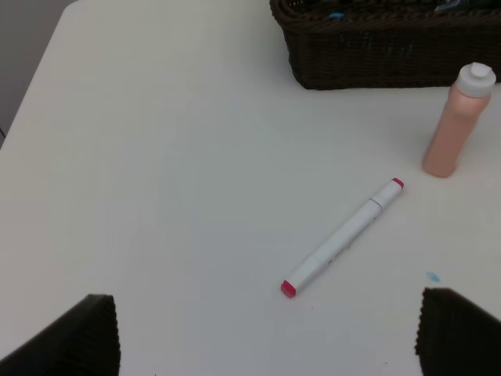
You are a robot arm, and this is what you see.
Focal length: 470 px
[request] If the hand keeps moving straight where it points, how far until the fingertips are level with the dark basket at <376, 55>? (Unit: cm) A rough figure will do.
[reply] around 40 cm
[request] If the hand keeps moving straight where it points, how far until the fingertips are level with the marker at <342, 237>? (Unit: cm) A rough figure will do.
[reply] around 27 cm
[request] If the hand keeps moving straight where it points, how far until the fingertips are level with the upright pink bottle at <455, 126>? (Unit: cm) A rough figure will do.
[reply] around 30 cm
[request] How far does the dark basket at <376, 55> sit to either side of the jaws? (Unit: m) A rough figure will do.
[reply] 0.12 m to the right
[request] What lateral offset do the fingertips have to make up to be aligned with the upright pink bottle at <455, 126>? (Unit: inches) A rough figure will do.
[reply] 7 in to the right
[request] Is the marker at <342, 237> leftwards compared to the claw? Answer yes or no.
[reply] no
